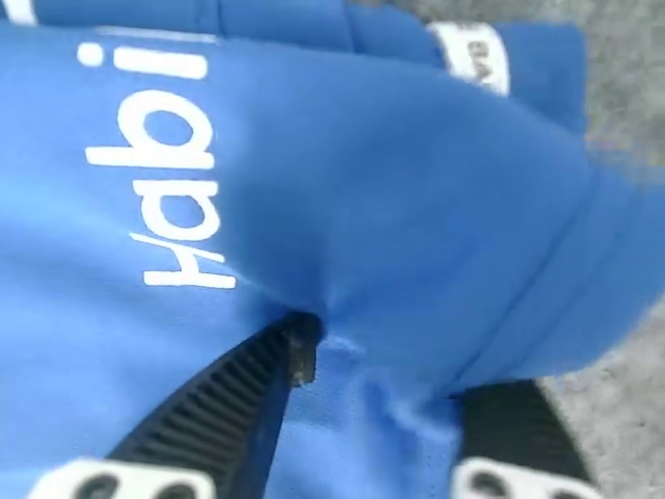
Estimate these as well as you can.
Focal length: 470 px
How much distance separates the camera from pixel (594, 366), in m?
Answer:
0.129 metres
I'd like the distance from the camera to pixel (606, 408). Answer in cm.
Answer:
13.9 centimetres
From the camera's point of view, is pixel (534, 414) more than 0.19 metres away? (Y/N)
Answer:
N
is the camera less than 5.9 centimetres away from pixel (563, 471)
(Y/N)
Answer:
N
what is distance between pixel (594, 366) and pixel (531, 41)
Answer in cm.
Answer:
9.0 centimetres
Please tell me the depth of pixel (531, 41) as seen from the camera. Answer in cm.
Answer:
8.3 centimetres
